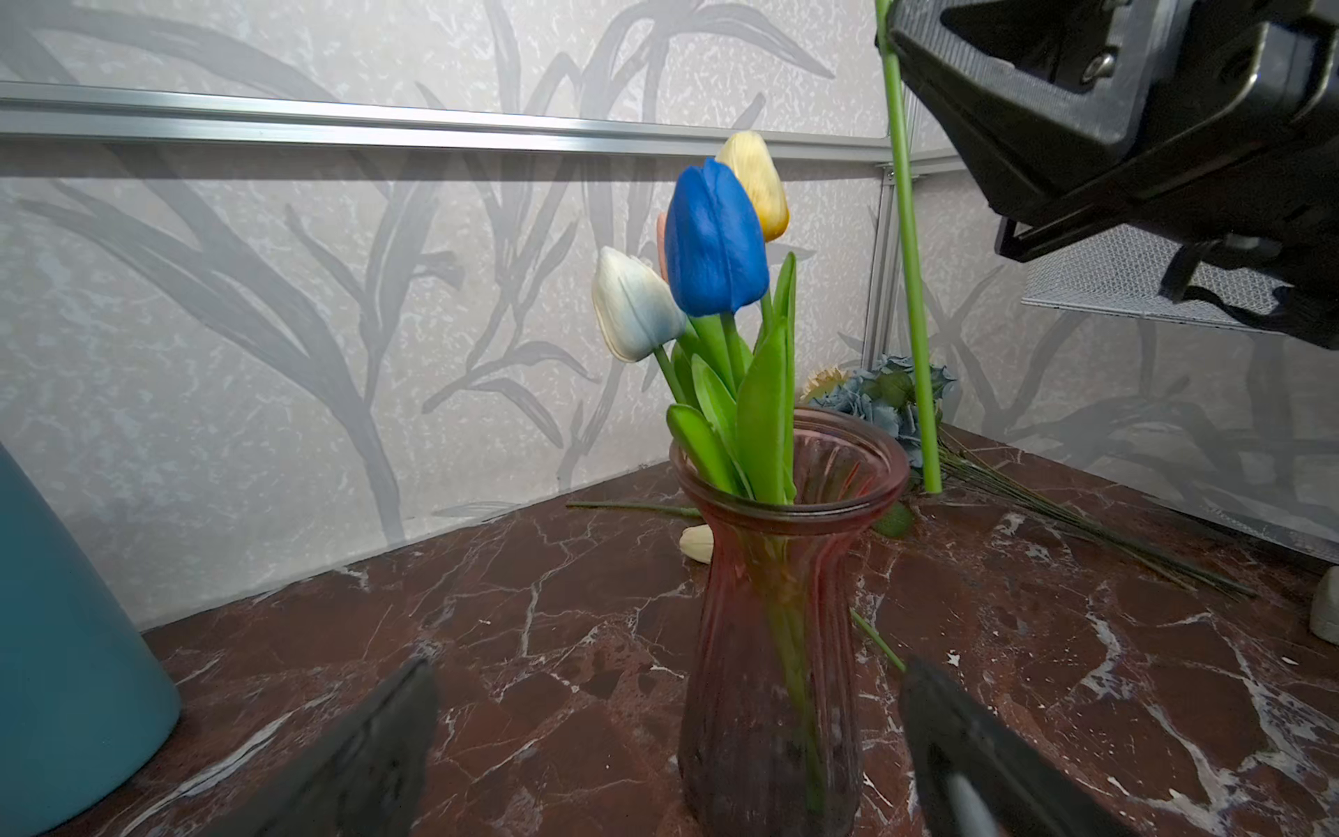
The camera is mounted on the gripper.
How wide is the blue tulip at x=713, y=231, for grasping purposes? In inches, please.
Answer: 1.1in.
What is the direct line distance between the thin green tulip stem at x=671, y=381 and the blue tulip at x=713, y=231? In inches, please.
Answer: 3.2in.
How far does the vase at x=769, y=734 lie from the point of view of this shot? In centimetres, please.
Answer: 21.9cm.
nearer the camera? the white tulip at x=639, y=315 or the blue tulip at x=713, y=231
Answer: The blue tulip.
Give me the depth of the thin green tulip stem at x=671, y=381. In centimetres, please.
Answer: 20.3cm.
